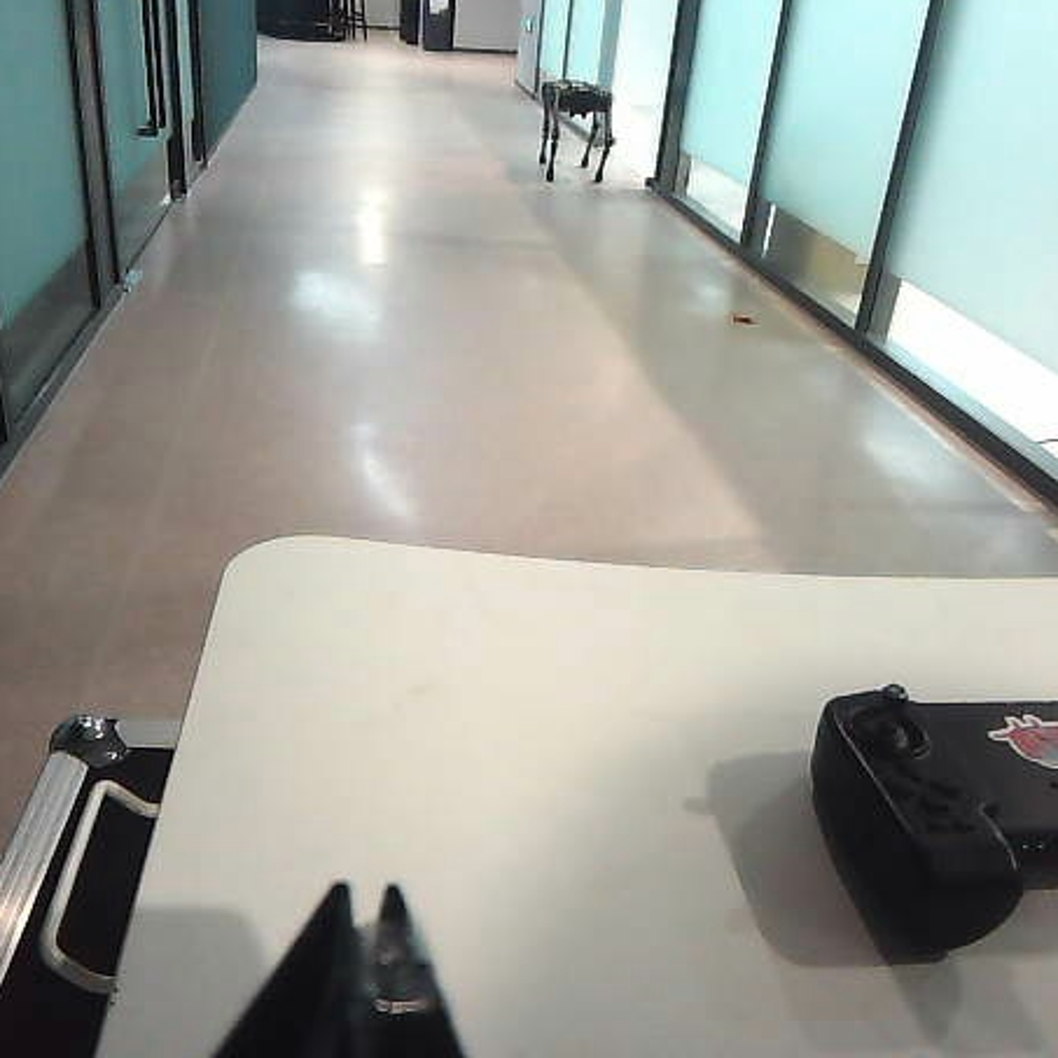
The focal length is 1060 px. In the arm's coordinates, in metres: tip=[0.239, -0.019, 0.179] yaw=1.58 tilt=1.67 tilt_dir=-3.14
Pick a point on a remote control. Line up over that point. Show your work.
Remote control: at (1005, 809)
Going straight down, the gripper lands: below the image
Gap right in the image ≈ 0.219 m
Gap up in the image ≈ 0.258 m
Image right, in the arm's axes = (cos(yaw), sin(yaw)) = (cos(1.58), sin(1.58)) = (-0.009, 1.000)
Image up, in the arm's axes = (-sin(yaw), cos(yaw)) = (-1.000, -0.009)
Move = gap right × image right + gap up × image up = 0.219 × (-0.009, 1.000) + 0.258 × (-1.000, -0.009) = (-0.260, 0.217) m
Target = tip + move = (0.239, -0.019) + (-0.260, 0.217) = (-0.021, 0.198) m
Distance to move = √((-0.260)² + 0.217²) = 0.339 m
Lined up before the move (within 0.02 m)? 0.339 ≥ 0.02, so no
